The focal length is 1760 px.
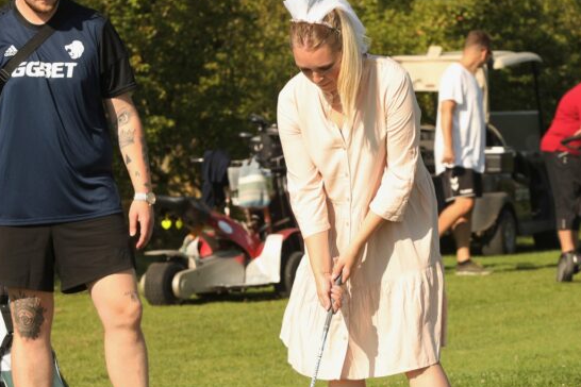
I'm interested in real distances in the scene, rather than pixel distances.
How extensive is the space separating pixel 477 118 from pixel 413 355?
1113 cm

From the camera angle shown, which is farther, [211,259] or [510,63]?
[510,63]

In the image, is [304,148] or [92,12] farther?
[92,12]

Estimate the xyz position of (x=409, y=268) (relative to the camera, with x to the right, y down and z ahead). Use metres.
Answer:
(0.45, 0.28, 6.62)

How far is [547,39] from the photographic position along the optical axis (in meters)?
34.4

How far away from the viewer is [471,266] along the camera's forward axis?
63.0 ft

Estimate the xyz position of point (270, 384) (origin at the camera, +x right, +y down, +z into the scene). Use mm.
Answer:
(-129, 1251, 11542)

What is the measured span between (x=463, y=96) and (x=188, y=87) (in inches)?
373

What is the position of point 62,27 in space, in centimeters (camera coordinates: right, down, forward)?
(-105, -77, 821)

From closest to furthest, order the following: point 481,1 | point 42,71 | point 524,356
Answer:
point 42,71 < point 524,356 < point 481,1

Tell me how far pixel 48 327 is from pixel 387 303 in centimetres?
237

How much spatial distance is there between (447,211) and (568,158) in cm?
132

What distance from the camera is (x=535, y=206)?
24.3m

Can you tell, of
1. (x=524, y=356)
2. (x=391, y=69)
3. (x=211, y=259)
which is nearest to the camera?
(x=391, y=69)

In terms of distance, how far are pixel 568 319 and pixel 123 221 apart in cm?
715

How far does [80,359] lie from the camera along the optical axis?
1343 cm

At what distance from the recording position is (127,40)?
2455 cm

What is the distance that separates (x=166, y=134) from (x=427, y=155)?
509 cm

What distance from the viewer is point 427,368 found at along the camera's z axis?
6593 mm

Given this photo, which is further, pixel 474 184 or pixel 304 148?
pixel 474 184

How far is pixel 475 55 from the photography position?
57.8 feet

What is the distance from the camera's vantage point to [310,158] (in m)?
6.66

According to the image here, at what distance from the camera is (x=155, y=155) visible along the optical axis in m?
26.3
